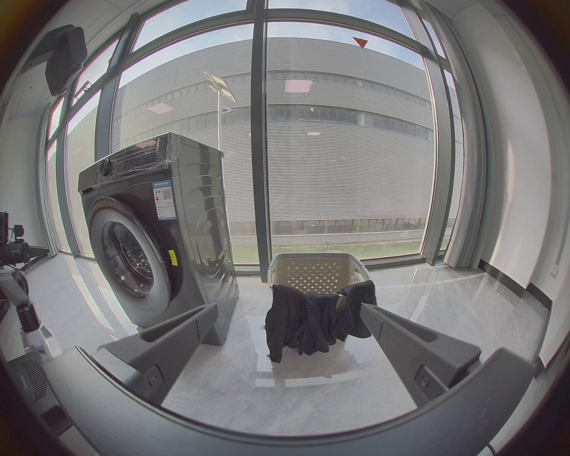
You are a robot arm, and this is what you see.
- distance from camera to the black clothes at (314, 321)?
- 459 mm
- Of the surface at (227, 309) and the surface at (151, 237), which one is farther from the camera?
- The surface at (227, 309)
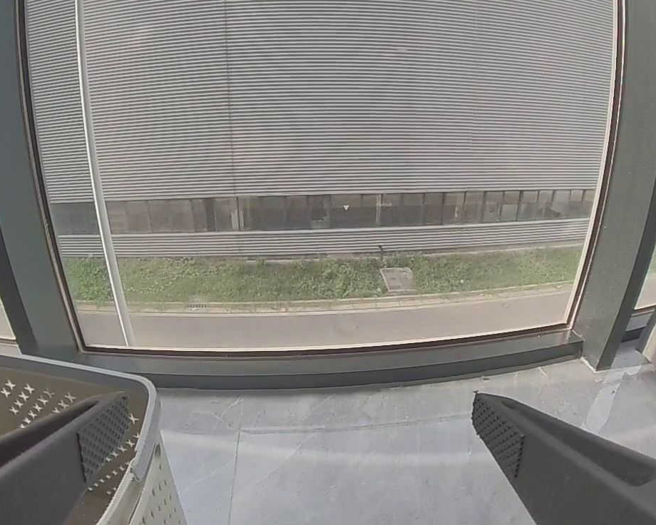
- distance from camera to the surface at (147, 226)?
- 768 mm
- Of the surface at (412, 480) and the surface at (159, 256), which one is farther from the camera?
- The surface at (159, 256)
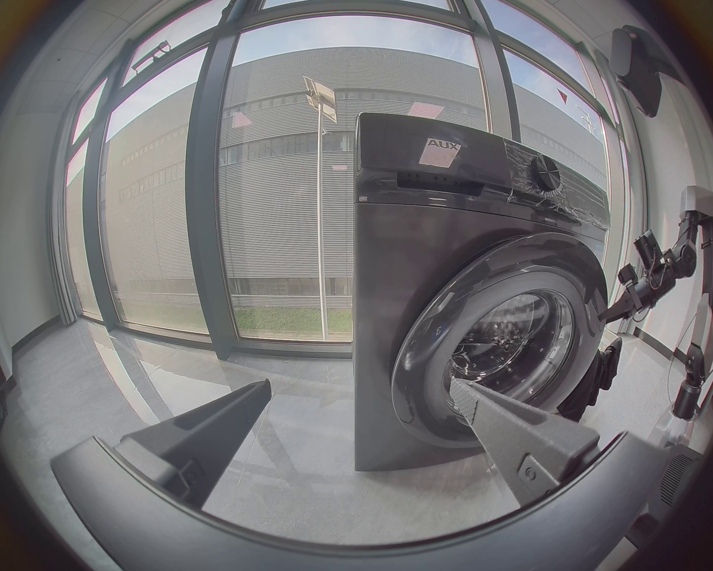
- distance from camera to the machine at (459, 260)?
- 242 mm
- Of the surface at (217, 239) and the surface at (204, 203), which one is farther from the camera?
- The surface at (217, 239)
